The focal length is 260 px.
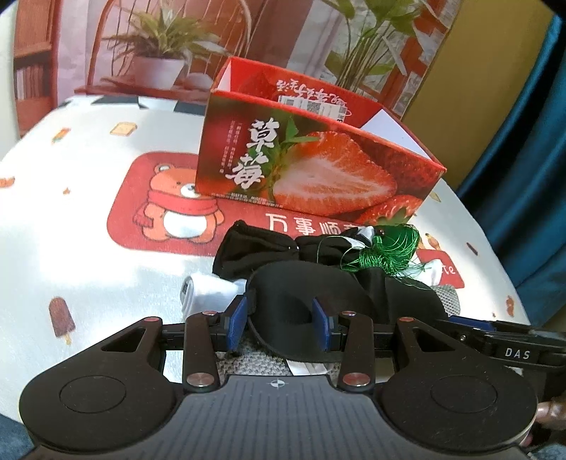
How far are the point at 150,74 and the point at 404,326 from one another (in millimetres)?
738

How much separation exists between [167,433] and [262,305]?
0.357ft

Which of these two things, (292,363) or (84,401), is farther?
(292,363)

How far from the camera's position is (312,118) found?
24.0 centimetres

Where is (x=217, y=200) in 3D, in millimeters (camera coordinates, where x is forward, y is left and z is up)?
(306, 73, 46)

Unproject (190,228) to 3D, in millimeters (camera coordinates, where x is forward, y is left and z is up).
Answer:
(265, 92, 11)

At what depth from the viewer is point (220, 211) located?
0.967 ft

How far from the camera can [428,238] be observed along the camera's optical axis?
0.407 metres

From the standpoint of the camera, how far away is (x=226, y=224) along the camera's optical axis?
0.932 ft

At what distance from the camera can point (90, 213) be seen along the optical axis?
0.231m

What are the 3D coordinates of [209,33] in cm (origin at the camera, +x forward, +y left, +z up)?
(47.9, 16.8, 49.3)

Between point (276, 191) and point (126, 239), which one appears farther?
point (276, 191)

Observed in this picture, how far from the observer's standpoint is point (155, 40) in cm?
46.0

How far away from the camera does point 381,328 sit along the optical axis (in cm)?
9.2

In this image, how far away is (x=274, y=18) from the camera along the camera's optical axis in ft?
1.543

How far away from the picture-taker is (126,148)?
32.0 cm

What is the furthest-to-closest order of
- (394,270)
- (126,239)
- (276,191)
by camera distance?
(276,191) > (394,270) > (126,239)

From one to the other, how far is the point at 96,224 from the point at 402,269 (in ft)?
1.093

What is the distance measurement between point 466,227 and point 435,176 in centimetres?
31.2

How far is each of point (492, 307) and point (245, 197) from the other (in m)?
0.453

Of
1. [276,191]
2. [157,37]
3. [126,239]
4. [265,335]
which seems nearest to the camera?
[265,335]

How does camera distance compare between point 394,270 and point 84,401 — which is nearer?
point 84,401

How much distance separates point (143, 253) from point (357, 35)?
2.280 ft
